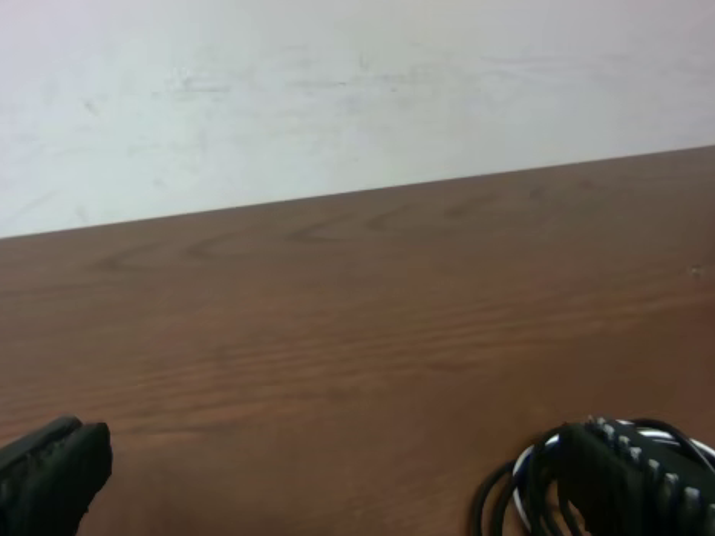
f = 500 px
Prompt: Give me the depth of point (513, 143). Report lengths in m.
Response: From the viewpoint of this photo, point (513, 143) is 0.729 metres away.

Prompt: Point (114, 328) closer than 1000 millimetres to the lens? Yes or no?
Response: yes

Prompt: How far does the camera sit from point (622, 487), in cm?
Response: The estimated depth of point (622, 487) from the camera is 7.4 centimetres.

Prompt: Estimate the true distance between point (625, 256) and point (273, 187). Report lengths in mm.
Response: The direct distance between point (625, 256) and point (273, 187) works out to 405 millimetres.

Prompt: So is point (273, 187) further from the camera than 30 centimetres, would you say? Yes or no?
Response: yes

